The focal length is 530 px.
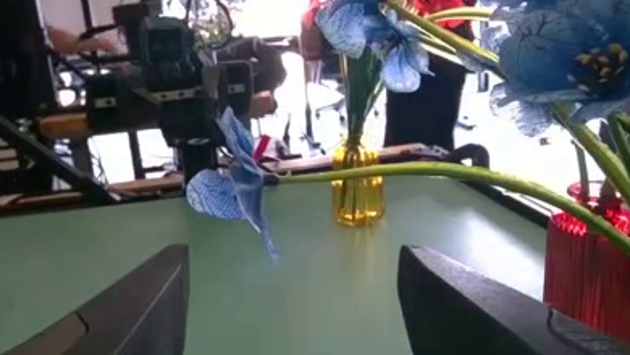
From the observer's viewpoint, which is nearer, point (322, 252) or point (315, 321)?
point (315, 321)

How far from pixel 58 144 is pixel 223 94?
0.29 m

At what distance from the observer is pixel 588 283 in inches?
13.24

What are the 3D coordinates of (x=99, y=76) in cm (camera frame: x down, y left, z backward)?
(-10.9, 23.2, -54.1)

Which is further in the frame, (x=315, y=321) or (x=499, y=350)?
(x=315, y=321)

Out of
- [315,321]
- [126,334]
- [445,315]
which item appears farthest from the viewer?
[315,321]

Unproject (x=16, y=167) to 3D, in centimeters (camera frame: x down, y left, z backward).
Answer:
(-1.7, 46.2, -76.6)

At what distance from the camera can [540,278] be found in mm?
458

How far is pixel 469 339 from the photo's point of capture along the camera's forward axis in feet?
0.27

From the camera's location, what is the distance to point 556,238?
34.7cm

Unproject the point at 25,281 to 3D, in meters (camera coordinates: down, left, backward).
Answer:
(0.108, 0.301, -0.511)

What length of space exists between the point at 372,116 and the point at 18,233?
47.4 cm

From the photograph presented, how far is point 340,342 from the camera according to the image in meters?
0.39

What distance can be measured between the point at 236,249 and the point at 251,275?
0.06 metres

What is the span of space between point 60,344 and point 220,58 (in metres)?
0.57

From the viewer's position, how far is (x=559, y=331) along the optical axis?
2.86 inches

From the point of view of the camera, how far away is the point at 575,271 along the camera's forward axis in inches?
13.41

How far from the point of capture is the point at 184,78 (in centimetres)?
57.7

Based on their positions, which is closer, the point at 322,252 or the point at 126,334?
the point at 126,334

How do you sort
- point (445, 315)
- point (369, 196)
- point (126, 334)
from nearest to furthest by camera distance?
point (126, 334) < point (445, 315) < point (369, 196)

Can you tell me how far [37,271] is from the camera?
0.53 metres

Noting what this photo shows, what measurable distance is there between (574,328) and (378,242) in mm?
472

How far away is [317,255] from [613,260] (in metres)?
0.27
